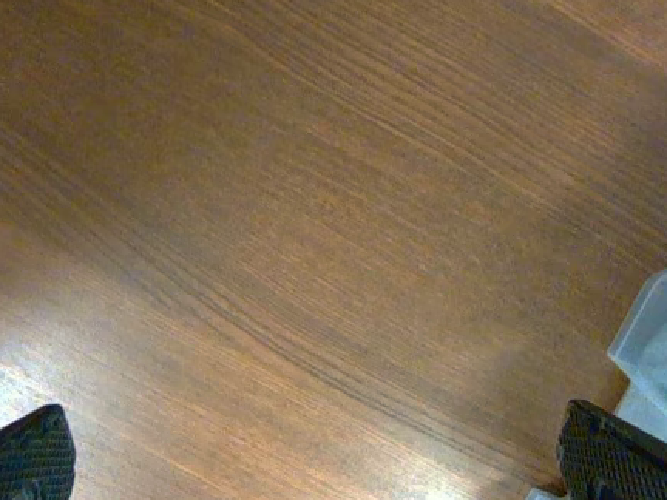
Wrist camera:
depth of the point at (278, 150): 31 centimeters
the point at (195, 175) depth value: 32 centimeters
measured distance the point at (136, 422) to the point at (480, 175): 28 centimeters
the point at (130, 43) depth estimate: 31 centimeters
